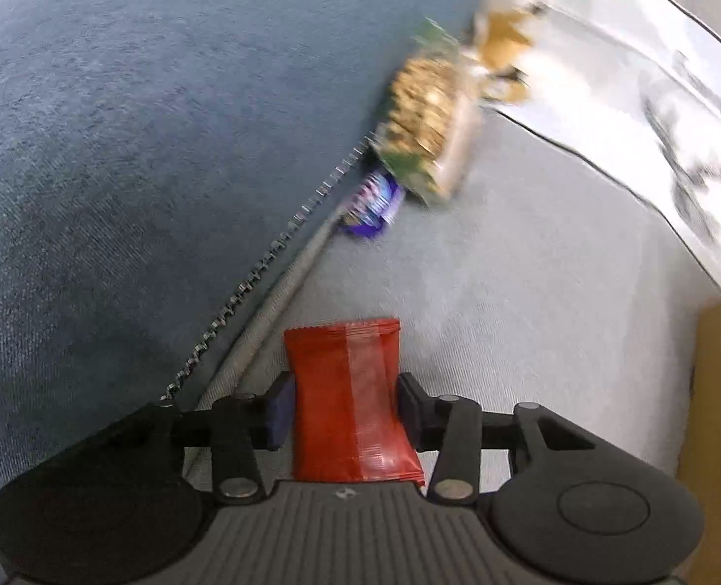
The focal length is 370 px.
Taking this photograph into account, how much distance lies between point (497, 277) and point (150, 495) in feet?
0.651

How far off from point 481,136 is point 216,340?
9.08 inches

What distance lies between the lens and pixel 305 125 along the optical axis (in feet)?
0.398

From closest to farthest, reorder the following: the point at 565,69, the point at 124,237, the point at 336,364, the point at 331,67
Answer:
1. the point at 124,237
2. the point at 331,67
3. the point at 336,364
4. the point at 565,69

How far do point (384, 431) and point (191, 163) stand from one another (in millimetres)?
117

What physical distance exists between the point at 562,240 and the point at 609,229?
1.99 inches

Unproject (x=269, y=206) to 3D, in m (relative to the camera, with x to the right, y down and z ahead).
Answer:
(-0.033, -0.032, 0.130)

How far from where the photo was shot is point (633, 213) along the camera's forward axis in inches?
9.02

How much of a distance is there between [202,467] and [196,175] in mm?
134

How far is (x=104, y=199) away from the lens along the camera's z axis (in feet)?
0.218

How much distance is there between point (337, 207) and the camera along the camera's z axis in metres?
0.196

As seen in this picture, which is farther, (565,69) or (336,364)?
(565,69)

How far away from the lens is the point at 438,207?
0.223 meters

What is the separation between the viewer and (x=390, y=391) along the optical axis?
0.146 meters

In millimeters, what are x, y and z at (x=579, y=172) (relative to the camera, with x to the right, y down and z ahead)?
(172, -94, 239)

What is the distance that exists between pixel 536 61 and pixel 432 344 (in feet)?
1.078

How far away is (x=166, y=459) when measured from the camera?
6.3 cm

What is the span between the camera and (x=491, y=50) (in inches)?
11.72

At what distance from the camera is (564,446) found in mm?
72

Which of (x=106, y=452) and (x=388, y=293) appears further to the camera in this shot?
(x=388, y=293)

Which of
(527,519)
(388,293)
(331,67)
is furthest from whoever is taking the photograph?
(388,293)

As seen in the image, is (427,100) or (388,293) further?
(388,293)

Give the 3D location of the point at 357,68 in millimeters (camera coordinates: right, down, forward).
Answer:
(-1, -92, 130)
